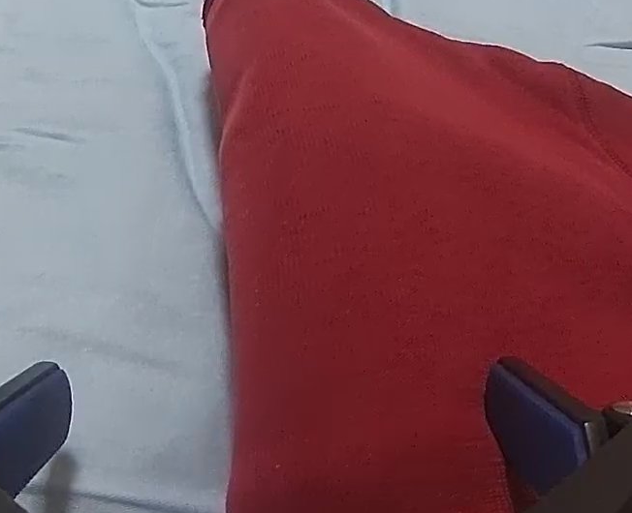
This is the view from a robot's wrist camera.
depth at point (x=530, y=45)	407 millimetres.
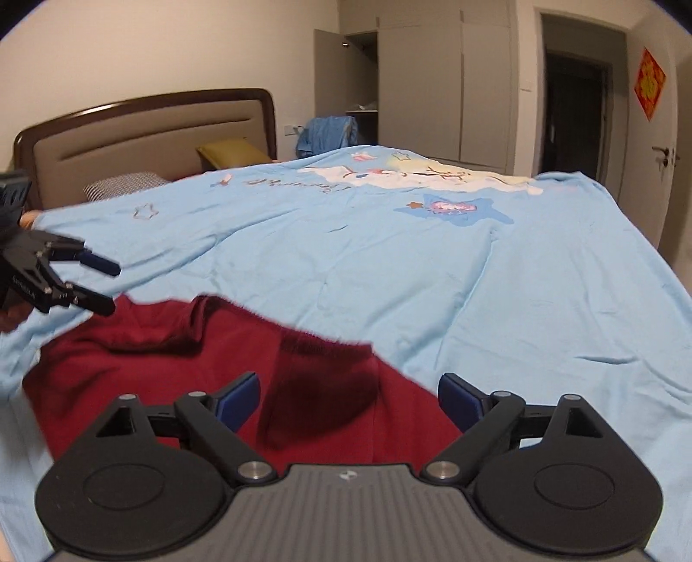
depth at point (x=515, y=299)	361 millimetres.
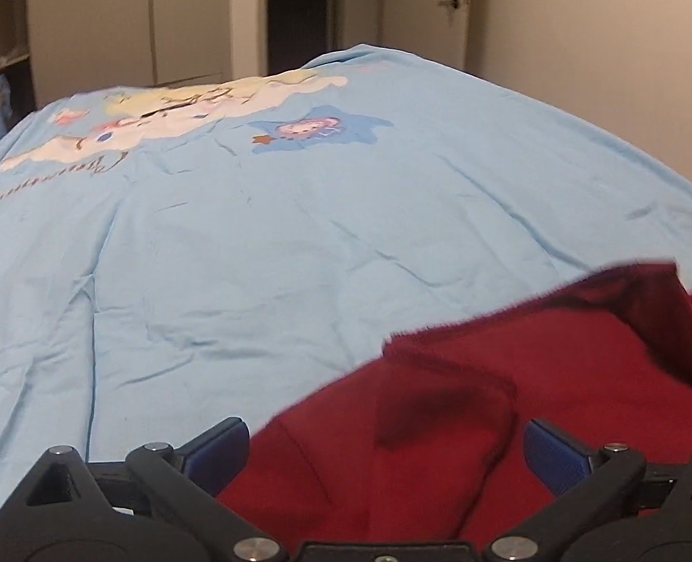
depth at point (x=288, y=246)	408 millimetres.
